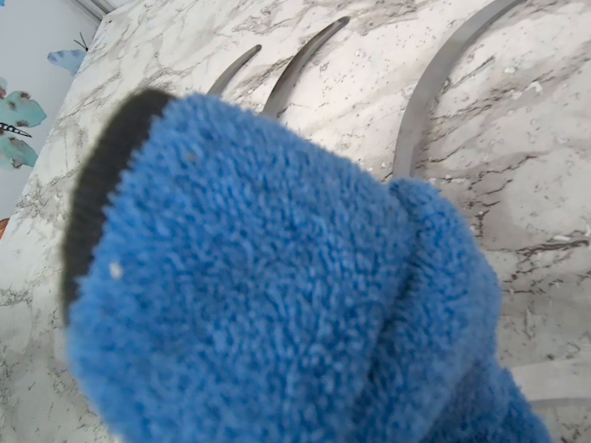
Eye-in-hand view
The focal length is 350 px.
- Along the viewing direction, how far away is the spot at pixel (544, 409) (millimetres)?
- About 137 millimetres
- For this image, is the camera closer to the spot at pixel (431, 34) or not, when compared with the spot at pixel (554, 414)?
- No
- Which of the spot at pixel (5, 72) and the spot at pixel (7, 329) is at the greater distance from the camera?
- The spot at pixel (5, 72)
- What's the camera depth reading for the spot at pixel (360, 8) (millimetres)?
- About 300 millimetres
- Estimate the real-world distance between the spot at pixel (7, 329) and the spot at pixel (554, 414). (in millimetres)
- About 554 millimetres
- The spot at pixel (262, 46) is how far from the camera (millimetres)?
- About 362 millimetres
- Measure the spot at pixel (262, 46) to the spot at pixel (544, 409), straight line. (in millimetres)
- About 358 millimetres
